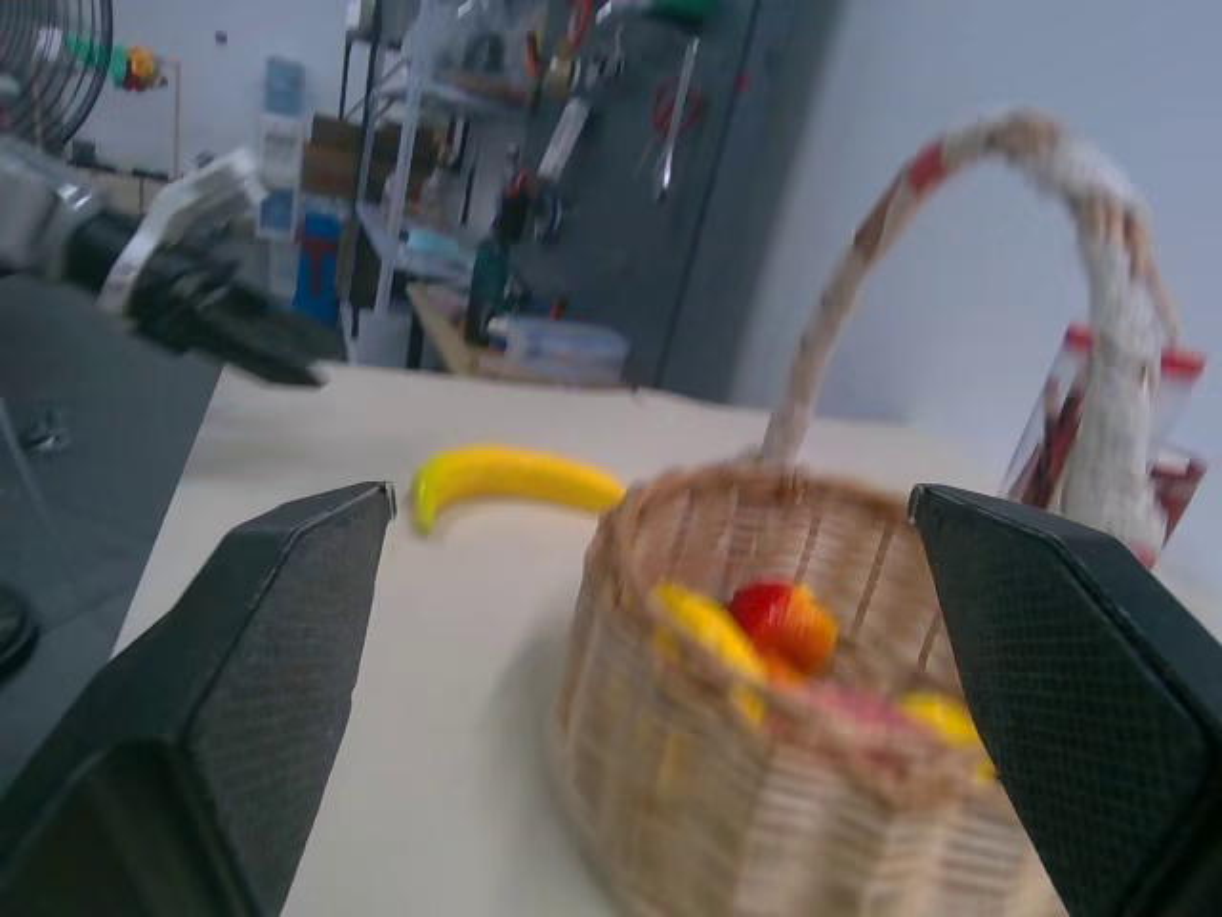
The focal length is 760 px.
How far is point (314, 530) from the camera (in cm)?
7.7
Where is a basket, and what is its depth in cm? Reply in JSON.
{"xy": [829, 812], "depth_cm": 17.8}
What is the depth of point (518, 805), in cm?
26.3
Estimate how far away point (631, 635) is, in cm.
20.8
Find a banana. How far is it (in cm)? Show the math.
Location: (464, 472)
Edges: (415, 494), (601, 470)
Apparent size = sqrt((601 - 415)^2 + (494 - 470)^2) = 188 px
Actual size: about 11.8 cm
Depth = focal length * actual size / apparent size = 760 * 11.8 / 188 = 47.7 cm
